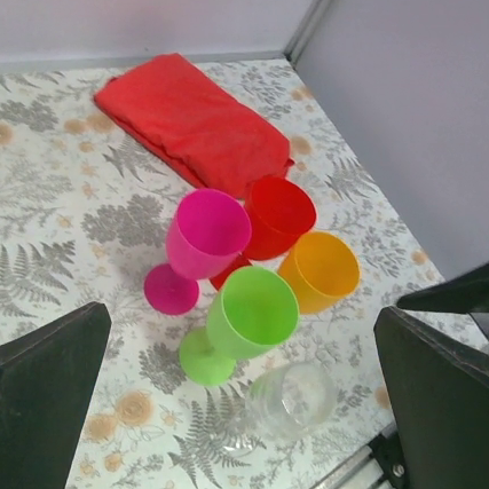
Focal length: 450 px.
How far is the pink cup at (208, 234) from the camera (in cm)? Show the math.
Real size ≈ 10.0 cm
Edge pixels: (187, 277), (228, 195)
Size in the image = √((228 − 187)² + (277 − 195)²) = 92 px
Distance from the camera = focal length × real size ÷ size in the image = 450 × 10.0 ÷ 92 = 48.9 cm
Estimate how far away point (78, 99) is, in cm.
68.4
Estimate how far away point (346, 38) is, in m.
0.90
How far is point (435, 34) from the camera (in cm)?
76.6
